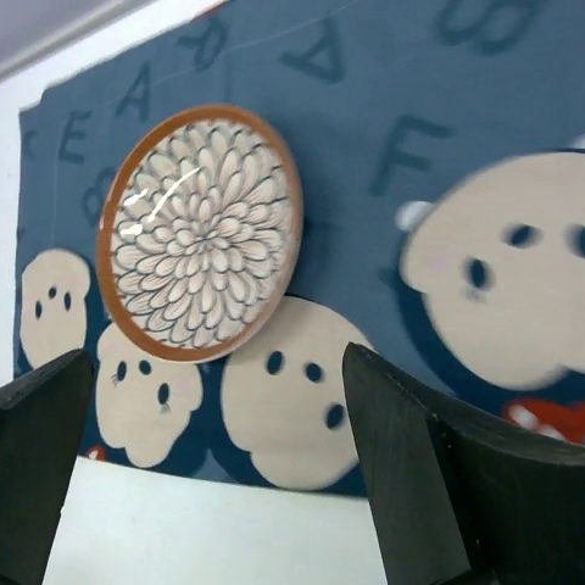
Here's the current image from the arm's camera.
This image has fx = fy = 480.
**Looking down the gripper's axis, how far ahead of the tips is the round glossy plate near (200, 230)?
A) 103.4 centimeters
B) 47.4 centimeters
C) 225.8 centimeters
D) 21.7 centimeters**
D) 21.7 centimeters

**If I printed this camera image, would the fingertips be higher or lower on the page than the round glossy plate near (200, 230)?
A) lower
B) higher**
A) lower

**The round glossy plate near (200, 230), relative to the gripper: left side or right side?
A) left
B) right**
A) left

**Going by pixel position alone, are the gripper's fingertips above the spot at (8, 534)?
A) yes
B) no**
A) yes

